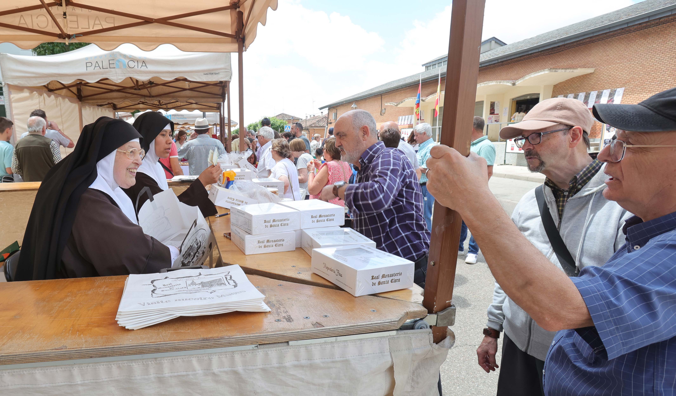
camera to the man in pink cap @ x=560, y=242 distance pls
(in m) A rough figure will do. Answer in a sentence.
In camera coordinates, the man in pink cap @ x=560, y=242 has a depth of 1.4 metres.
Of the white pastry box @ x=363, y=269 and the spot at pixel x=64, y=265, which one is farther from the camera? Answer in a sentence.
Of the spot at pixel x=64, y=265 and the white pastry box @ x=363, y=269, the one farther from the camera is the spot at pixel x=64, y=265.
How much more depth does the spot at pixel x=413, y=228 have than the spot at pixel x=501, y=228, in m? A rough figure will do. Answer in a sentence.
The offset in depth of the spot at pixel x=413, y=228 relative to the spot at pixel x=501, y=228 is 1.1 metres.
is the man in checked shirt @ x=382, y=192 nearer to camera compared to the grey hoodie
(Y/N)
N
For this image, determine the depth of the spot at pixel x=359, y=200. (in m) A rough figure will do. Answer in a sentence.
Relative to the camera, the spot at pixel x=359, y=200 sits at a depth of 1.8 metres.
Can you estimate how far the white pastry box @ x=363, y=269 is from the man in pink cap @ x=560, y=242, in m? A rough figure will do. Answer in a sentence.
In the real scene, the man in pink cap @ x=560, y=242 and the white pastry box @ x=363, y=269 are separated by 0.7 metres, point to point.
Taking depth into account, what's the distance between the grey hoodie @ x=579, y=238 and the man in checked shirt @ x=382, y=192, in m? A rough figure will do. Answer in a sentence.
A straight line from the grey hoodie @ x=579, y=238 to the man in checked shirt @ x=382, y=192 would be 0.7 metres long.
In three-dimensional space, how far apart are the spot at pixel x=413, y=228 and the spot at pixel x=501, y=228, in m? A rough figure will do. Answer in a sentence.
The estimated distance from the spot at pixel x=501, y=228 to the spot at pixel x=413, y=228 is 1.1 metres.
